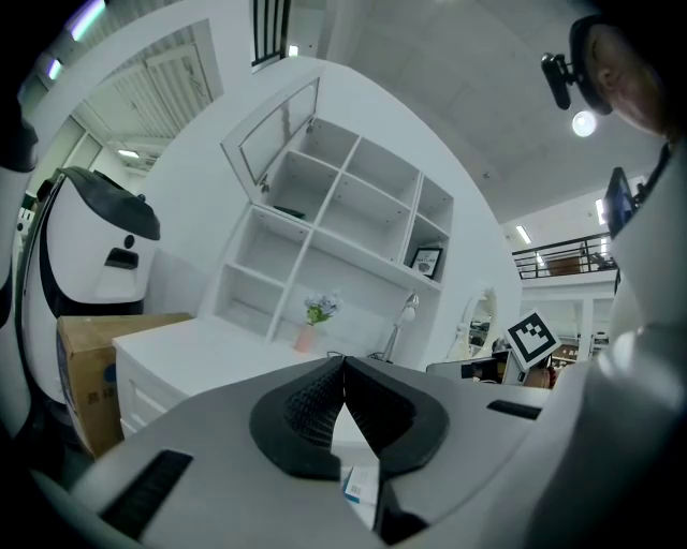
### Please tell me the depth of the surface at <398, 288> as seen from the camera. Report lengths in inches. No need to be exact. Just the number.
38

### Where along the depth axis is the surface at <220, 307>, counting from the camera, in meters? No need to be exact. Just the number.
0.61

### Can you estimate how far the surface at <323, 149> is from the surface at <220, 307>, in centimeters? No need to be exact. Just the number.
107

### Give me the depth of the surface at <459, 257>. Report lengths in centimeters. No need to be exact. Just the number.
113

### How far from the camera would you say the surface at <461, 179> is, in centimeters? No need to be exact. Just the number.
128

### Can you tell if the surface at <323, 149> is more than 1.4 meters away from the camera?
No

